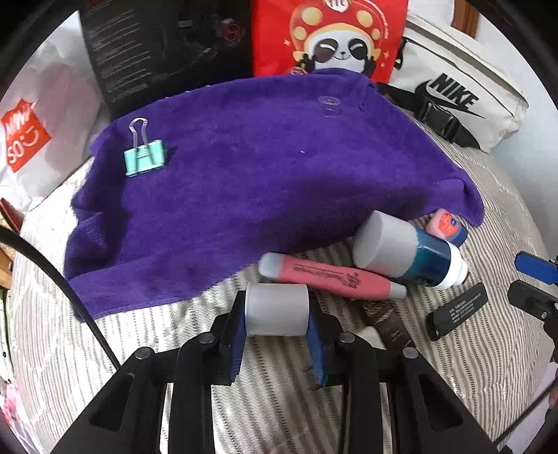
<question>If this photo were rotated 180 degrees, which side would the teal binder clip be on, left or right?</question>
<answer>right</answer>
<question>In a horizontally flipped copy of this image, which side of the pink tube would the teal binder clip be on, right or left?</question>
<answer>right</answer>
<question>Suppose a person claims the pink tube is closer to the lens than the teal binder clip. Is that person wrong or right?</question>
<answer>right</answer>
